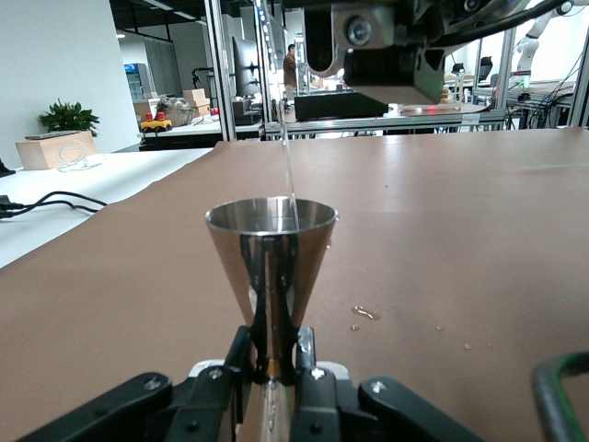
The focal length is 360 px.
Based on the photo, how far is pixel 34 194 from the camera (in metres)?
0.86

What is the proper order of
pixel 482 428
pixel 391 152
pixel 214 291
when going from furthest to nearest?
pixel 391 152 → pixel 214 291 → pixel 482 428

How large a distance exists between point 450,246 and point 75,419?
1.384 feet

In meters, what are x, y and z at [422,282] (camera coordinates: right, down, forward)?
(0.129, 0.059, 0.367)

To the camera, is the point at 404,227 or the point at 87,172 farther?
the point at 87,172

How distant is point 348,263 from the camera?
1.357 ft

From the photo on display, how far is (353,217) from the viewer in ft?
1.80

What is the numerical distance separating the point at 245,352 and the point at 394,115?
6.262ft

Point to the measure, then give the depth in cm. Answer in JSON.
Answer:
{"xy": [271, 249], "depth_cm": 11.0}

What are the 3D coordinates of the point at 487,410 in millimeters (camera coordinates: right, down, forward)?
(121, 118, 224)

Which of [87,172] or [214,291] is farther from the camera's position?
[87,172]

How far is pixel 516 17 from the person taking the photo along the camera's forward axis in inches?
6.65

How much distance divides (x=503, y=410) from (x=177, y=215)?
534mm

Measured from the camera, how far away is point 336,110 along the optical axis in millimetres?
1858

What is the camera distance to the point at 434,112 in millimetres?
1847

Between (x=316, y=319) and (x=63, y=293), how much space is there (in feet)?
0.95

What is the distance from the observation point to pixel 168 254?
1.551 feet

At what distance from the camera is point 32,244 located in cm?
55.4
